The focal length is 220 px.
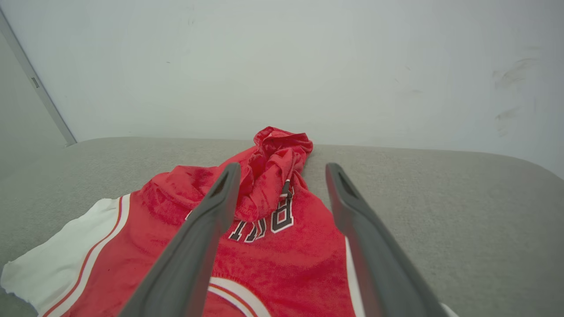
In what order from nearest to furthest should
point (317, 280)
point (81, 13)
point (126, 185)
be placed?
point (317, 280) → point (126, 185) → point (81, 13)

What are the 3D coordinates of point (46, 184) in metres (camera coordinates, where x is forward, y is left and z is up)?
(0.383, 0.441, -0.055)

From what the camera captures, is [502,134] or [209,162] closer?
[209,162]

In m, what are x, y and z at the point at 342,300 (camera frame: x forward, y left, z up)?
(0.179, -0.052, -0.122)

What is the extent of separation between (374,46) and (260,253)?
48.1 cm

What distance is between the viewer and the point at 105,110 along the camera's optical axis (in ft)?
2.492

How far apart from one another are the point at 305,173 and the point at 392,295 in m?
0.291

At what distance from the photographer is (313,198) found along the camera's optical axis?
25.8cm

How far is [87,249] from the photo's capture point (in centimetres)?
24.5

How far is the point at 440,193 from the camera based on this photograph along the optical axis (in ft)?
0.953

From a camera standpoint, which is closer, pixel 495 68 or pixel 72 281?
pixel 72 281

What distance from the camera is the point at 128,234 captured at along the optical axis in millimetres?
254

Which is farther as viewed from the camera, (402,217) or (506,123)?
(506,123)

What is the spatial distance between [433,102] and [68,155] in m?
0.872

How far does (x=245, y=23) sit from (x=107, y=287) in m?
0.547

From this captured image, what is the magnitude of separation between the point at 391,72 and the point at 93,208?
2.017 ft

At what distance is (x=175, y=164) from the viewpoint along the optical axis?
40.4 cm

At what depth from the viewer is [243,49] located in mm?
540

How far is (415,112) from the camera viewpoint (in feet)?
1.700

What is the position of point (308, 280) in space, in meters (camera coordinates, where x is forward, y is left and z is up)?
(0.191, -0.024, -0.111)

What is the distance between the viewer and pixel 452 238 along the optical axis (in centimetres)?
23.0

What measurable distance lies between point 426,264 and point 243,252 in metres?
0.183

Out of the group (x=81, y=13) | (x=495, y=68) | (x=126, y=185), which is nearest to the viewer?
(x=126, y=185)
